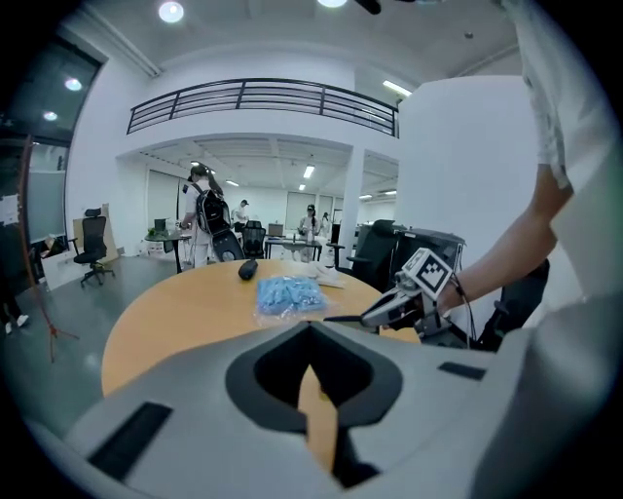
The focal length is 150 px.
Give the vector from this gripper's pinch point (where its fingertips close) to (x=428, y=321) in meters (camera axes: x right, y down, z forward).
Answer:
(0.215, 0.082, 0.101)

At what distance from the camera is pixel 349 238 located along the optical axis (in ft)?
8.203

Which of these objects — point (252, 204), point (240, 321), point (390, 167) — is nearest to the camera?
point (240, 321)

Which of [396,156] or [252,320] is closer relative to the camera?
[252,320]

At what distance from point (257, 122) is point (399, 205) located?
2746 millimetres

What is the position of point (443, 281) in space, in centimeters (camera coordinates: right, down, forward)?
(23.6, 5.8, 20.1)

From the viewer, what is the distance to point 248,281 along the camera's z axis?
2.027 ft

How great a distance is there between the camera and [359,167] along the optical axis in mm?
2213

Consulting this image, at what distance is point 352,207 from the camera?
7.828ft

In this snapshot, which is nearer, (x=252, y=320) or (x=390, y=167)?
(x=252, y=320)

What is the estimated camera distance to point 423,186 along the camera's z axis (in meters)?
1.769

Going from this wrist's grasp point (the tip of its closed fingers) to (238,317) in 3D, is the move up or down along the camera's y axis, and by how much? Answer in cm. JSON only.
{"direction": "down", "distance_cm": 15.5}

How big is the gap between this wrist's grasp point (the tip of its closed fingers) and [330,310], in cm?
41.2

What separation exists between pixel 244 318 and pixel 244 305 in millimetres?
66

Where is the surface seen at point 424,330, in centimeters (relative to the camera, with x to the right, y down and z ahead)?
(22.8, 16.3, 22.1)

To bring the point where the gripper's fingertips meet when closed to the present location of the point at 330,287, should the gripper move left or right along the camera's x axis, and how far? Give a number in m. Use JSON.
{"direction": "right", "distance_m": 0.089}

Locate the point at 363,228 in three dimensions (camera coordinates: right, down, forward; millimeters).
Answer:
(781, -281, 2011)

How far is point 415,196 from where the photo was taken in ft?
6.397

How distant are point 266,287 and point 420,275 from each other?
1.546 ft

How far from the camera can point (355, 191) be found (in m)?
2.325

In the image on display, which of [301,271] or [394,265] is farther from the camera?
[394,265]

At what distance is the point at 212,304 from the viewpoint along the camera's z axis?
0.425 meters

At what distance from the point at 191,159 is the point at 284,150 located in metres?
2.560

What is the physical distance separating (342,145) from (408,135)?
1.266 m

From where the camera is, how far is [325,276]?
0.690 metres

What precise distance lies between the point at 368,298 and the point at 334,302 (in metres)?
0.160

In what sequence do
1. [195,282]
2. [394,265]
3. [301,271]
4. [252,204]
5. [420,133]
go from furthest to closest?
[252,204] > [420,133] > [394,265] > [301,271] > [195,282]
